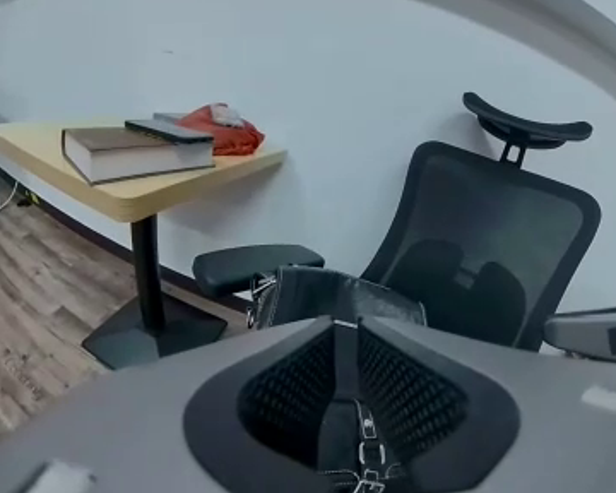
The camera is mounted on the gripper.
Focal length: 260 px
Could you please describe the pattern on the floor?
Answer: The floor has a wood-grain plank pattern in brownish tones.
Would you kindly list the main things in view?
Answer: There is a black mesh office chair with a headrest, a black bag, a light wood-topped table with a thick book, a dark flat item and a crinkled orange-red item on it, and parts of a grey gripper.
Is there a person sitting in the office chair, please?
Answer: No, the chair has no person in it.
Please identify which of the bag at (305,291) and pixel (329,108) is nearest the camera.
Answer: Pretty sure it's the bag at (305,291).
